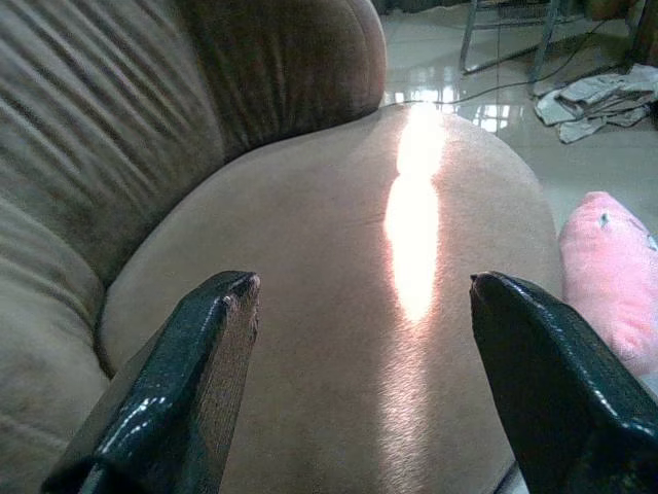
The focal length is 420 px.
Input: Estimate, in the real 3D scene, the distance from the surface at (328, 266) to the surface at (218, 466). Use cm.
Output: That's roughly 34.2cm.
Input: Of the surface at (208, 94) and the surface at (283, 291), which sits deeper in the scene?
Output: The surface at (208, 94) is farther.
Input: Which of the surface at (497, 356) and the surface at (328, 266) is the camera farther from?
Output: The surface at (328, 266) is further.
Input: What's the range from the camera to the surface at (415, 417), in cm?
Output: I'd estimate 30.5cm.
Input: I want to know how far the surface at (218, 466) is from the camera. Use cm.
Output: Approximately 7.5cm.
